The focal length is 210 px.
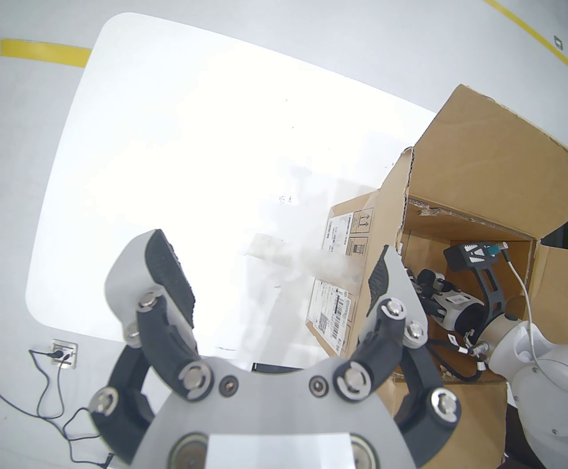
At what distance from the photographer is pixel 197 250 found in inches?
14.93

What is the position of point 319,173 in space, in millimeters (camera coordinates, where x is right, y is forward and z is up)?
(87, 414, 124)

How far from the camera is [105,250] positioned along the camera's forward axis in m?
0.355

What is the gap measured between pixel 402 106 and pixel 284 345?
55.6cm

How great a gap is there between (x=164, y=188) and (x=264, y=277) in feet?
0.791

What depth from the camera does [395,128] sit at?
43.8cm

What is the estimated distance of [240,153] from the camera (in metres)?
0.390

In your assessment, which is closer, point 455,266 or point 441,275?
point 455,266

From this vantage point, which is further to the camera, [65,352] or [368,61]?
[368,61]

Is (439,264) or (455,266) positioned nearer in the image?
(455,266)

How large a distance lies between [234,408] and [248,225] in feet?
1.144

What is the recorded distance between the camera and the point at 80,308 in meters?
0.348

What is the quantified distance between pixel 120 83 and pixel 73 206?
0.234m

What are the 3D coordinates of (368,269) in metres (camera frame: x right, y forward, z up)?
(0.104, 0.237, -0.038)

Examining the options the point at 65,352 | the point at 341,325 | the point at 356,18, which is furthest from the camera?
the point at 356,18

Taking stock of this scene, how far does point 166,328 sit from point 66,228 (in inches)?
16.67

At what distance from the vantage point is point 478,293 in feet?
1.228

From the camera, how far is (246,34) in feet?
1.285

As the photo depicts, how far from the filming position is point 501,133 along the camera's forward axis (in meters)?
0.196

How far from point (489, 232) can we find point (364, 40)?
460 mm

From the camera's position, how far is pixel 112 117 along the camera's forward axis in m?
0.353

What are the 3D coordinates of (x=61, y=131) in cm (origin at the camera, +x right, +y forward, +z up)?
(-38.1, 34.5, 18.7)

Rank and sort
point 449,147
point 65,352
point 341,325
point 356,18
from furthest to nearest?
1. point 356,18
2. point 65,352
3. point 341,325
4. point 449,147
